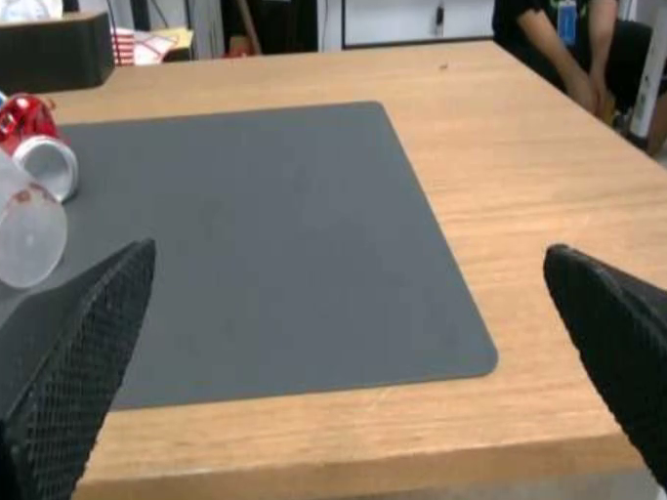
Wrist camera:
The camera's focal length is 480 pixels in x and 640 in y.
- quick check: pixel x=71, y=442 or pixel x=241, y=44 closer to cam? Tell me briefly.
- That's pixel x=71, y=442.
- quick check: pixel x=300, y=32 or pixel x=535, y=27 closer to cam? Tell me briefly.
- That's pixel x=535, y=27.
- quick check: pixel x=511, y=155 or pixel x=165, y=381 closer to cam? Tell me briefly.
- That's pixel x=165, y=381.
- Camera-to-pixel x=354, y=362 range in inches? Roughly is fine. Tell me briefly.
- Approximately 11 inches.
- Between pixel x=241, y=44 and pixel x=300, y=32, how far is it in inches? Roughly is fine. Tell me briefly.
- It comes to 14 inches.
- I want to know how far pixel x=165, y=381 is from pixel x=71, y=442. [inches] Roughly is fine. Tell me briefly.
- 8 inches
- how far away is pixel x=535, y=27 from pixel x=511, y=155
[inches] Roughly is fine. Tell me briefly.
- Approximately 56 inches.
